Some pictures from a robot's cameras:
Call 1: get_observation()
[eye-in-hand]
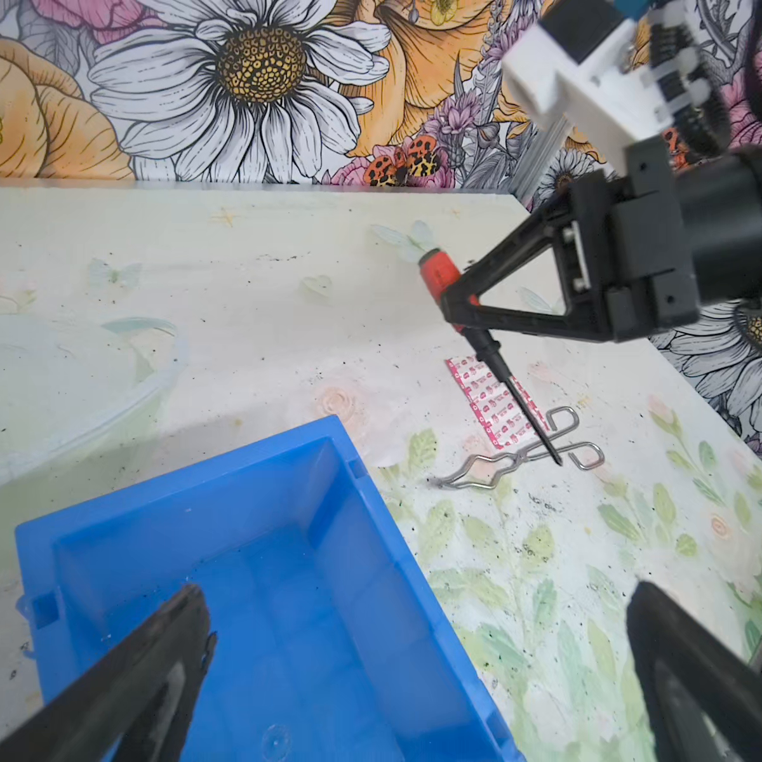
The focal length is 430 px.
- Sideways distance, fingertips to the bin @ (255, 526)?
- left: 4.3 inches
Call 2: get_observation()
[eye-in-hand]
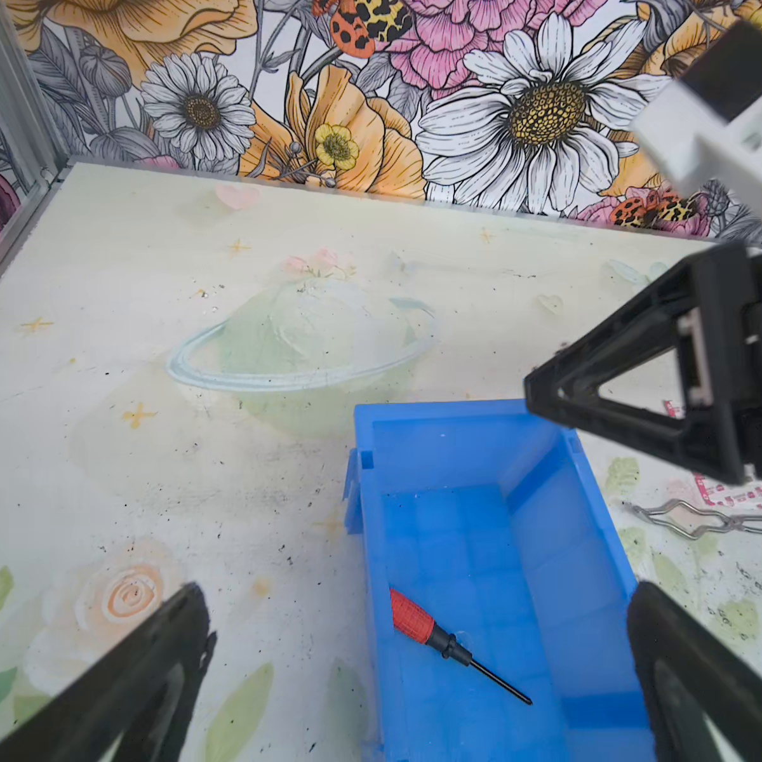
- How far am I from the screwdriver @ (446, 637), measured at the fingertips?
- 9.2 inches
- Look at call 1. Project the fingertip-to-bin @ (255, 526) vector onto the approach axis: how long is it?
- 6.1 inches
